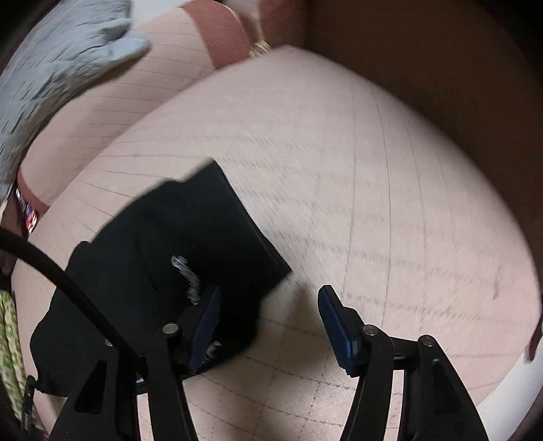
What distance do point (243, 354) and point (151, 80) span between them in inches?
20.32

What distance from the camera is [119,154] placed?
11.67 inches

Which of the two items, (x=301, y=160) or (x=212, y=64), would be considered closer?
(x=301, y=160)

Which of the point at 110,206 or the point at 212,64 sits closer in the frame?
the point at 110,206

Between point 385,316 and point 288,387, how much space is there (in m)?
0.09

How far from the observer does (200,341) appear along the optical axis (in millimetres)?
78

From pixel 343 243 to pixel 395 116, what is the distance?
0.675 ft

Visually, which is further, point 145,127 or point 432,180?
point 145,127

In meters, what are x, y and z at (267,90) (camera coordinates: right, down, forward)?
(-0.001, -0.218, 0.266)

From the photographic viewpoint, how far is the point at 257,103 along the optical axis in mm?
255

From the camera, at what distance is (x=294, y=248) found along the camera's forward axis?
0.550 ft

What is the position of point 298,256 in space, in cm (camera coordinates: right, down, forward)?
(2.4, 1.8, 16.4)

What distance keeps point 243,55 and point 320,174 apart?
41.3 cm

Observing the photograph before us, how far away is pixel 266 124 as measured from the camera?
23.2 cm

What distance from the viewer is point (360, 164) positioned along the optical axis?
7.37 inches

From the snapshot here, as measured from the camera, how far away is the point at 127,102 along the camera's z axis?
32.0cm

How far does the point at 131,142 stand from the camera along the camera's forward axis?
0.986ft
